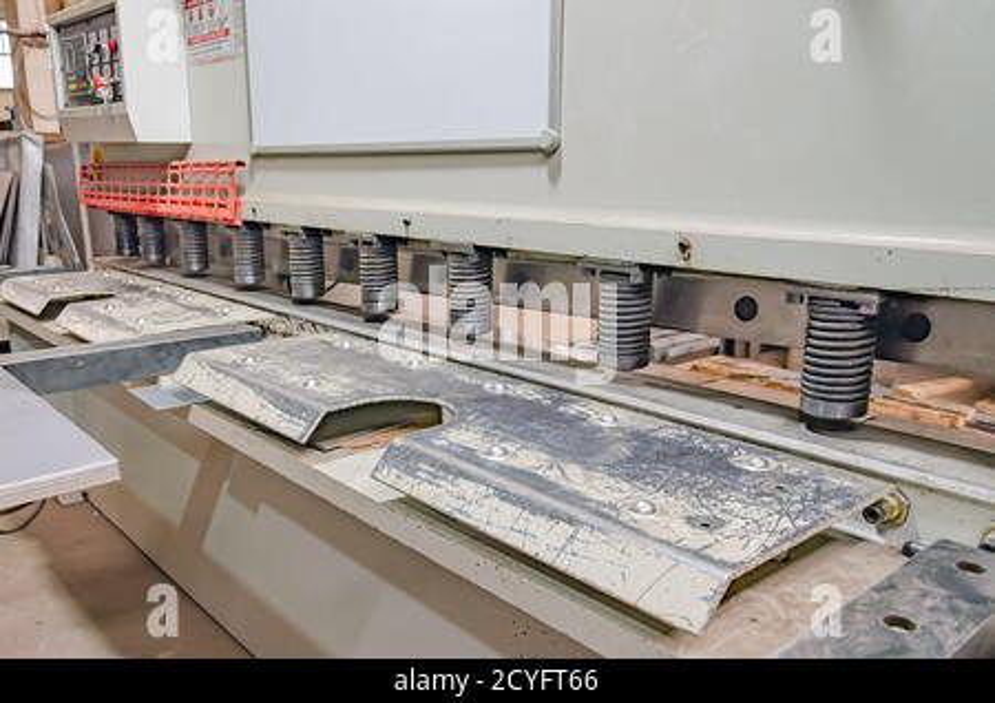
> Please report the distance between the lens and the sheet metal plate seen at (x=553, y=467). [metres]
1.423 metres
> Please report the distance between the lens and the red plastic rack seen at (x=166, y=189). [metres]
2.693 metres
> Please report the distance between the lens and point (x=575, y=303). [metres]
1.946 metres
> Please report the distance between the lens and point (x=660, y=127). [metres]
1.610 metres
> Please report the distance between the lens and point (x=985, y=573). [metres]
1.253 metres
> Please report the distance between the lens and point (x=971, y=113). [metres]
1.332 metres
